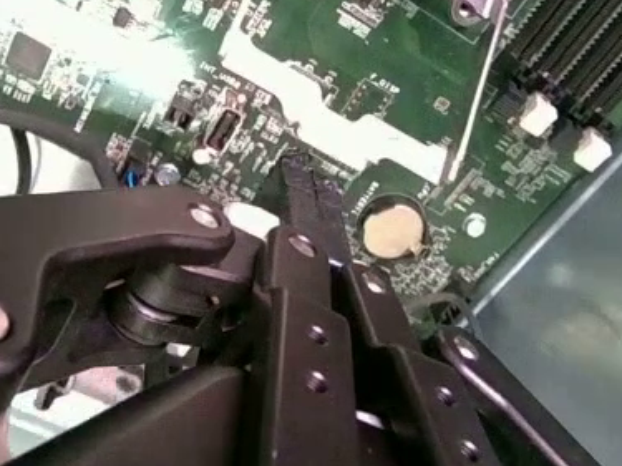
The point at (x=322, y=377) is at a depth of 8.5 cm.
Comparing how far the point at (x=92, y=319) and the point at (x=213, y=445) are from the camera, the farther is the point at (x=92, y=319).
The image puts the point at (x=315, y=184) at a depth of 16.2 cm.
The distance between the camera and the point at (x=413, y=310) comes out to 23.8 cm.
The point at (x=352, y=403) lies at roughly 8.4 cm from the camera.
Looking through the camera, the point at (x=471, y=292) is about 23.5 cm away.
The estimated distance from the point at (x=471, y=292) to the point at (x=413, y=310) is 2.1 cm.
